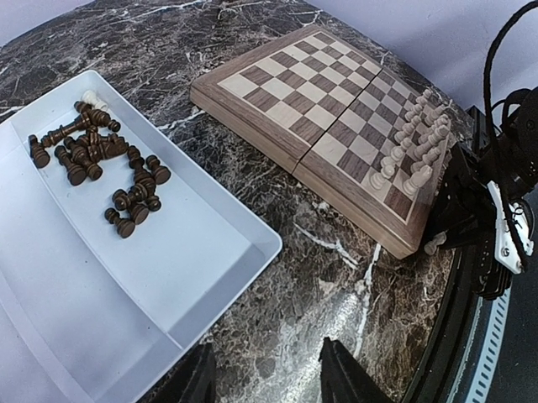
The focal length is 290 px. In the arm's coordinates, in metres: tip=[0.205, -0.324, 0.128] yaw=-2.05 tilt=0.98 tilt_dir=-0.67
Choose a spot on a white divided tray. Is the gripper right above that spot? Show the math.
White divided tray: pixel (102, 310)
Where the gripper would land: (226, 355)
Gap right in the image ~ -0.095 m
Gap up in the image ~ 0.024 m
Image right, in the arm's axes = (cos(yaw), sin(yaw)) = (cos(-2.05), sin(-2.05)) = (-0.461, -0.887)
Image up, in the arm's axes = (-sin(yaw), cos(yaw)) = (0.887, -0.461)
Move = gap right * image right + gap up * image up = -0.095 * (-0.461, -0.887) + 0.024 * (0.887, -0.461) = (0.065, 0.073) m
Target = tip + move = (0.205, -0.324) + (0.065, 0.073) = (0.270, -0.251) m
Length of the move = sqrt(0.065**2 + 0.073**2) = 0.098 m
Lined up (within 0.02 m)? 0.098 >= 0.02, so no
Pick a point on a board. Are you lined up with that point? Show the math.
Board: pixel (305, 96)
Where the gripper would land: (226, 355)
Gap right in the image ~ 0.072 m
Gap up in the image ~ 0.261 m
Image right, in the arm's axes = (cos(yaw), sin(yaw)) = (cos(-2.05), sin(-2.05)) = (-0.461, -0.887)
Image up, in the arm's axes = (-sin(yaw), cos(yaw)) = (0.887, -0.461)
Move = gap right * image right + gap up * image up = 0.072 * (-0.461, -0.887) + 0.261 * (0.887, -0.461) = (0.198, -0.184) m
Target = tip + move = (0.205, -0.324) + (0.198, -0.184) = (0.403, -0.508) m
Length of the move = sqrt(0.198**2 + (-0.184)**2) = 0.270 m
Lined up (within 0.02 m)? 0.270 >= 0.02, so no
